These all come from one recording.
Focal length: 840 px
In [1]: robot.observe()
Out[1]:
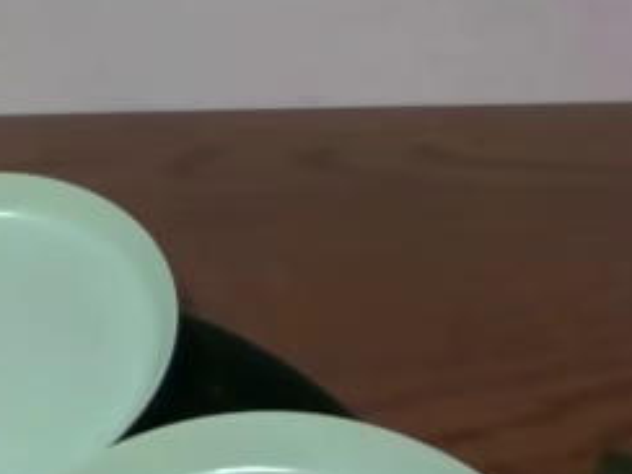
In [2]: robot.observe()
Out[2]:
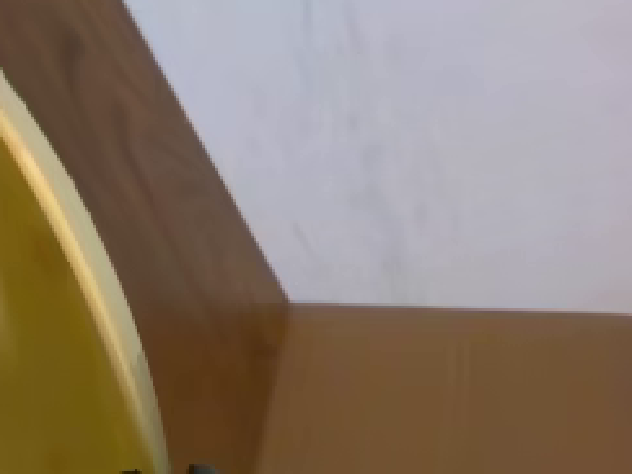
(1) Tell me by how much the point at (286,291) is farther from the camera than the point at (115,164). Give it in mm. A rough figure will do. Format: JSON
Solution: {"result_mm": 320}
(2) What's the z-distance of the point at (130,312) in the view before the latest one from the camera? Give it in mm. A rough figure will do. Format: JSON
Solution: {"result_mm": 344}
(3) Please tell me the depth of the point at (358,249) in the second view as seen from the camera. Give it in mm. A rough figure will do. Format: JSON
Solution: {"result_mm": 797}
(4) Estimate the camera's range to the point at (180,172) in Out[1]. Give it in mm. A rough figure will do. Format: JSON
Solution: {"result_mm": 518}
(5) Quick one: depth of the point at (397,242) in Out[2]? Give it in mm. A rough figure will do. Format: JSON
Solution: {"result_mm": 779}
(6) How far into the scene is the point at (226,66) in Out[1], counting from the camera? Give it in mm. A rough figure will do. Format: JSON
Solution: {"result_mm": 585}
